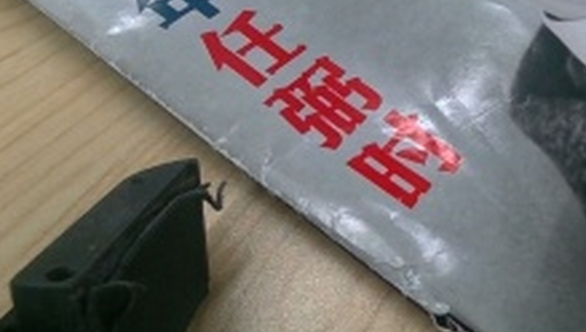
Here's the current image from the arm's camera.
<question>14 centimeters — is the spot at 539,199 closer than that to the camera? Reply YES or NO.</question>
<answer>YES</answer>
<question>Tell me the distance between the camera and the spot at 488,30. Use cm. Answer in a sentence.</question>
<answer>That's 12.0 centimeters.</answer>
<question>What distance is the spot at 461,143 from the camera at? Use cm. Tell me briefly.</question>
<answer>Maybe 10.8 centimeters.</answer>
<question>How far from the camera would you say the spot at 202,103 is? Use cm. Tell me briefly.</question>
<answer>Depth: 11.4 centimeters.</answer>
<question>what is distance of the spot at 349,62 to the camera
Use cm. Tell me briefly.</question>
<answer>Looks like 11.9 centimeters.</answer>
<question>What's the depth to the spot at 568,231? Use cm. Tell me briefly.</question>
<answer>Around 9.8 centimeters.</answer>
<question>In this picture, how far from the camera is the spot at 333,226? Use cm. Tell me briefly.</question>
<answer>Looks like 10.3 centimeters.</answer>
